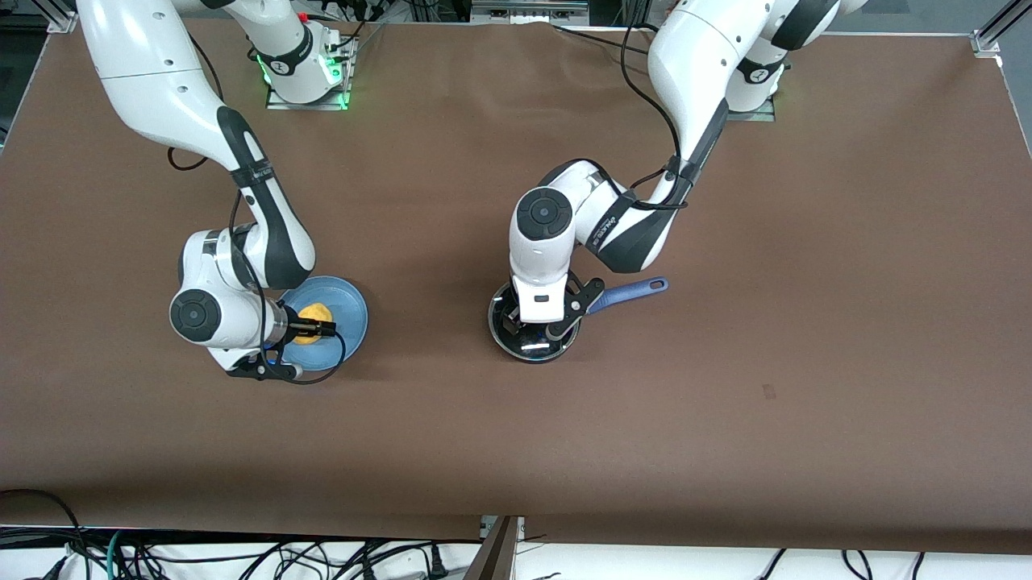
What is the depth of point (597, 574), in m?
0.943
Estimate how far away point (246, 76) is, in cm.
127.7
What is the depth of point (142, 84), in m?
0.618
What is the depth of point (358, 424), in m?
1.019
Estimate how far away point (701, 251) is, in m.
1.137
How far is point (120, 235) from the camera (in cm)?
115.0
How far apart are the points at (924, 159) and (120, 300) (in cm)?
181.2
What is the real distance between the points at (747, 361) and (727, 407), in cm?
10.6
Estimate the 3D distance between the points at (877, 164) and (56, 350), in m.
1.826
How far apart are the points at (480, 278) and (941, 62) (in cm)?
127.4
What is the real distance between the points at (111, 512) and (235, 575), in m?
0.263
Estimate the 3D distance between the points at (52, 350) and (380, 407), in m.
0.692
